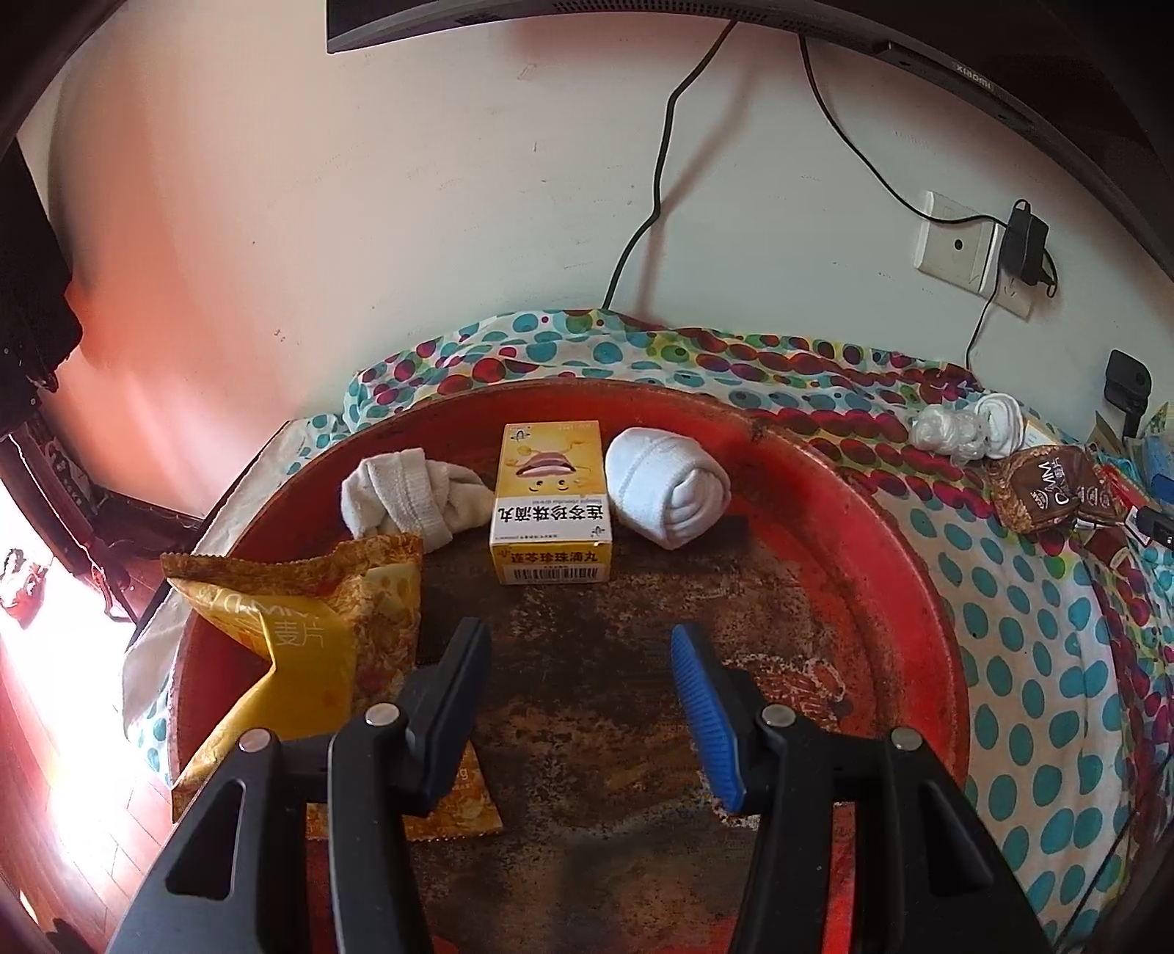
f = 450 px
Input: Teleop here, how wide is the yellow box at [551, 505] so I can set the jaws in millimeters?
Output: 51mm
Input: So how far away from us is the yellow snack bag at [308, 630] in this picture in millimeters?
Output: 113mm
